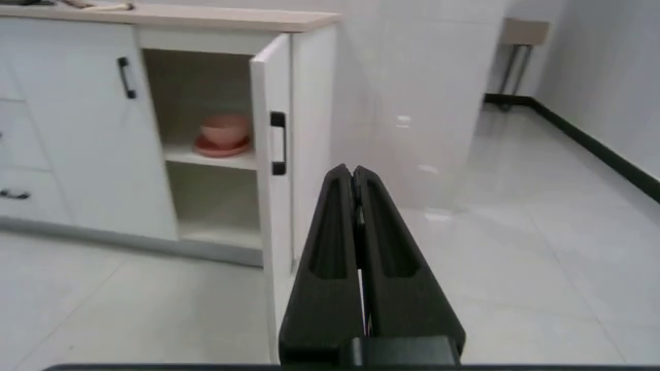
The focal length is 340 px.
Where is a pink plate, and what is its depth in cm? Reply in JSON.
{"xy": [207, 148], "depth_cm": 97.0}
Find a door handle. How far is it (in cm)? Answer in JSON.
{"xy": [122, 61], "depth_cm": 81.8}
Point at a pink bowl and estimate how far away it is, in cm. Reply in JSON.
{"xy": [225, 128], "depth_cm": 94.4}
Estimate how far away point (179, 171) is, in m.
1.383
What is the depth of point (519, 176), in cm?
165.2
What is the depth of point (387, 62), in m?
1.252
